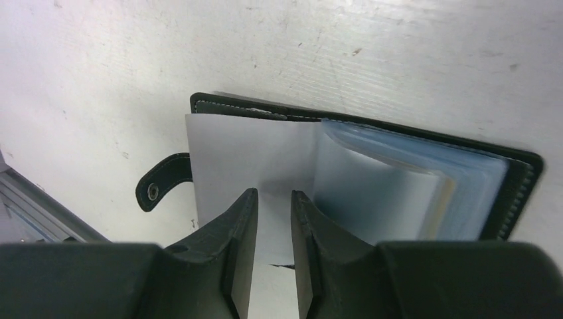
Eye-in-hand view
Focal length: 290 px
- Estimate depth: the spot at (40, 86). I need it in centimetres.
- Estimated at 27.3cm.
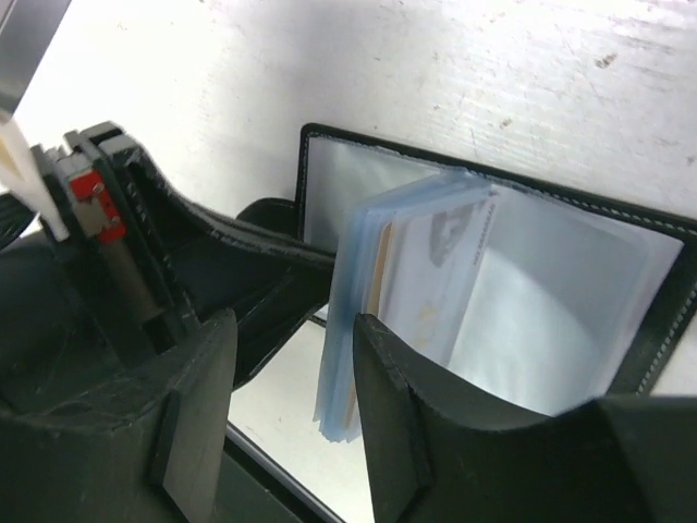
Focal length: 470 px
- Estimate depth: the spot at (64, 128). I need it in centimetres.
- Estimated at 33.7cm.
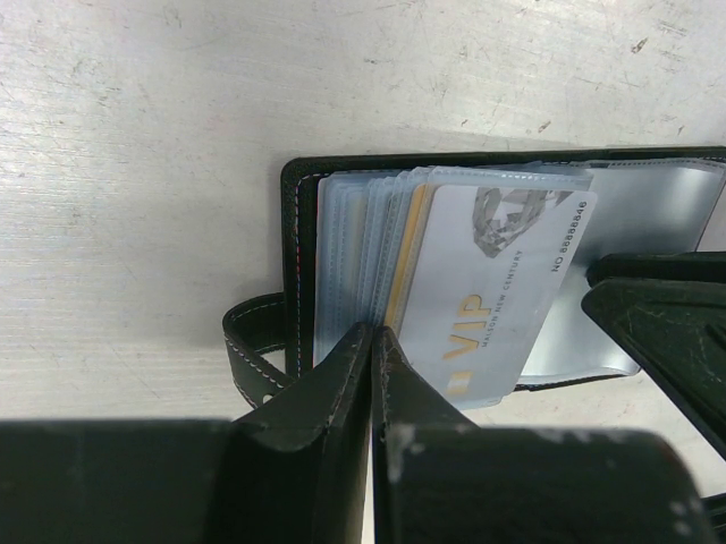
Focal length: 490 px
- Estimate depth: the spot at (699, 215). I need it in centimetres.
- Estimated at 17.5cm.
